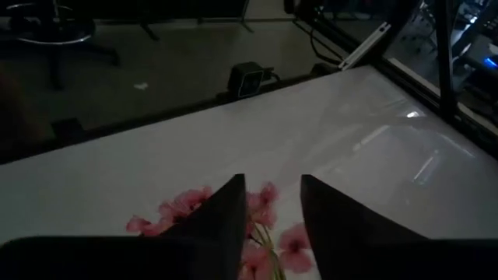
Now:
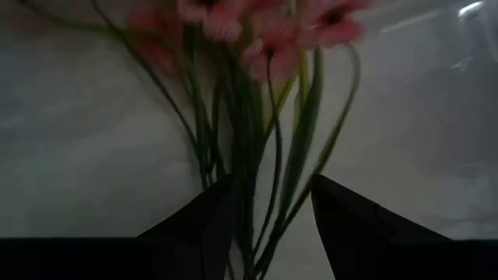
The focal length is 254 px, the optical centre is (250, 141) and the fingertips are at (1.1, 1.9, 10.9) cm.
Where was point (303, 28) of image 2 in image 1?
[275, 251]
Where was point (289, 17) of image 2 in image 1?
[260, 247]
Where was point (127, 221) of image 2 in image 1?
out of view
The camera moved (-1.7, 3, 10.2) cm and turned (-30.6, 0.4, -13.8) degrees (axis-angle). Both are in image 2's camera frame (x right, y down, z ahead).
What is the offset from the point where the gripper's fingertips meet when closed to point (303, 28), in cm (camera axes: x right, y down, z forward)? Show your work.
Same point in image 1: (275, 251)
Lens distortion: small
With the camera's turn undone = (275, 251) rotated by (30.6, -0.4, 13.8) degrees = (262, 113)
Parallax in y = 113 − 28 = 85 px
Pixels from centre = 113 − 141 = -28 px
Depth = (focal length × move down − pixels from centre × move ahead) ÷ parallax = (254 × 3 − (-28) × 10.2) ÷ 85 = (762 − (-285.6)) ÷ 85 = 1047.6 ÷ 85 = 12.3 cm
Right of the camera = (x − centre x) × depth ÷ focal length = (303 − 250) × 12.3 ÷ 254 = 2.6 cm
Down from the camera = (y − centre y) × depth ÷ focal length = (28 − 141) × 12.3 ÷ 254 = -5.5 cm
From the fingertips = (right, down, depth) − fingertips = (2.6, -5.5, 12.3) − (1.1, 1.9, 10.9) = (1.5, -7.4, 1.4) cm
Between the fingers? no
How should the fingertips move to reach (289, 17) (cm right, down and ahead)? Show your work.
Same point in image 1: (260, 247)
Lens distortion: small
With the camera's turn undone = (260, 247) rotated by (30.6, -0.4, 13.8) degrees = (250, 106)
Parallax in y = 106 − 17 = 89 px
Pixels from centre = 106 − 141 = -35 px
Depth = (focal length × move down − pixels from centre × move ahead) ÷ parallax = (254 × 3 − (-35) × 10.2) ÷ 89 = (762 − (-357)) ÷ 89 = 1119 ÷ 89 = 12.6 cm
Right of the camera = (x − centre x) × depth ÷ focal length = (289 − 250) × 12.6 ÷ 254 = 1.9 cm
Down from the camera = (y − centre y) × depth ÷ focal length = (17 − 141) × 12.6 ÷ 254 = -6.2 cm
From the fingertips = (right, down, depth) − fingertips = (1.9, -6.2, 12.6) − (1.1, 1.9, 10.9) = (0.8, -8.1, 1.7) cm
Between the fingers? no
